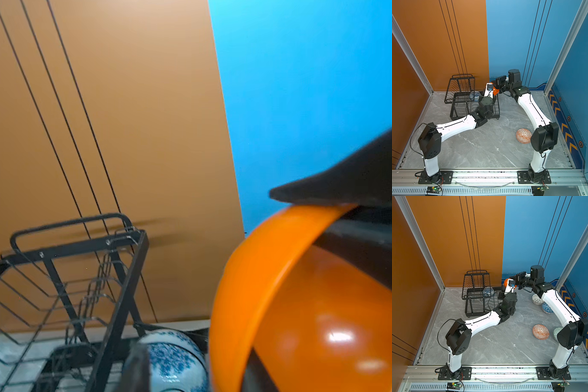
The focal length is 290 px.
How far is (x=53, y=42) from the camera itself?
0.39 meters

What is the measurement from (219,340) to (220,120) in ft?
1.15

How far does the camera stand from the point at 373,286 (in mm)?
137

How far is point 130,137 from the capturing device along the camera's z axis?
0.43m

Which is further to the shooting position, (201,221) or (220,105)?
(201,221)

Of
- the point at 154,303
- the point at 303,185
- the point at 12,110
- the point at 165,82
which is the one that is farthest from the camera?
the point at 154,303

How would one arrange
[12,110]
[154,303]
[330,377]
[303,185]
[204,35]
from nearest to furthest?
[303,185], [330,377], [204,35], [12,110], [154,303]

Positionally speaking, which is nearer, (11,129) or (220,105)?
(220,105)

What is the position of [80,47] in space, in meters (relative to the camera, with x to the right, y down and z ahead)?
(-0.158, -0.188, 0.389)

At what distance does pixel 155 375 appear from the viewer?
41.7cm

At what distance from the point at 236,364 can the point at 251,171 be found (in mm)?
369

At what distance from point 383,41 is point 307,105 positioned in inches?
4.22

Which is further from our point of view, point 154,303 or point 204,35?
point 154,303

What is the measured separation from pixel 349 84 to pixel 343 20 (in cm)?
7.2

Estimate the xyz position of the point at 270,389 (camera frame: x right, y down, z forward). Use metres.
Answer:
(0.019, 0.046, 0.073)

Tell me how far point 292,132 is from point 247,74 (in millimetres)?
99

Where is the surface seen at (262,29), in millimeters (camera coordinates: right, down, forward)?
(84, -194, 359)

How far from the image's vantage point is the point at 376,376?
132 millimetres

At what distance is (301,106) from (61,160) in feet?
1.22

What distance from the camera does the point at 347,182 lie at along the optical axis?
7.1cm

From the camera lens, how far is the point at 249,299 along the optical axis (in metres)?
0.09

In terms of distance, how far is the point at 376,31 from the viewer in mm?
347

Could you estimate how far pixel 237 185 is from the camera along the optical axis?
0.45 meters
